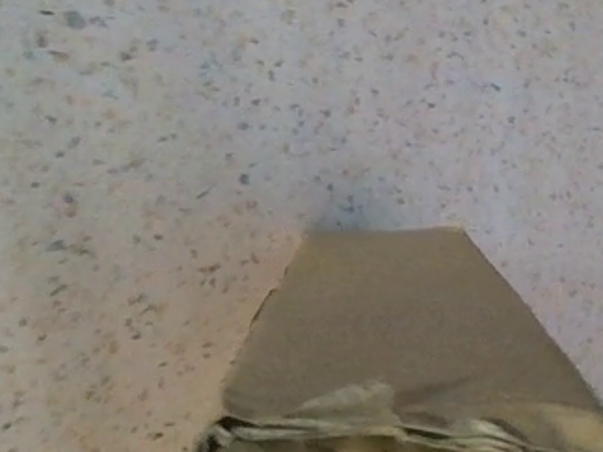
### I need to know if the spot at pixel (15, 30) is closer than 40 centimetres to the camera. Return JSON.
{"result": true}

### Quick one: the spot at pixel (401, 168) or the paper box at (401, 354), which is farther out from the camera? Return JSON.
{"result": "spot at pixel (401, 168)"}

### does the spot at pixel (103, 194) sit further than 10 centimetres away from the lens
Return JSON.
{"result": true}

